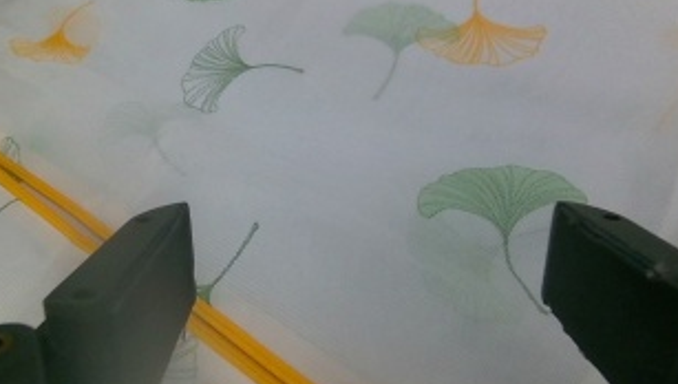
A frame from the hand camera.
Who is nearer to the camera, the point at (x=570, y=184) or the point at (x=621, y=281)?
point at (x=621, y=281)
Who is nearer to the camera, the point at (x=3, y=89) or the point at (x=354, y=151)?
point at (x=354, y=151)
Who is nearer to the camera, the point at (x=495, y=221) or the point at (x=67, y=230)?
point at (x=495, y=221)
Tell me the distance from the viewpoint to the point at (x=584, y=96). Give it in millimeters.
192
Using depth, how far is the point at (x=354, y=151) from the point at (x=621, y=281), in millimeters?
132
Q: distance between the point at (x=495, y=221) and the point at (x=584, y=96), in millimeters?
67
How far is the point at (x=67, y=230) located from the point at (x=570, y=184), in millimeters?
205
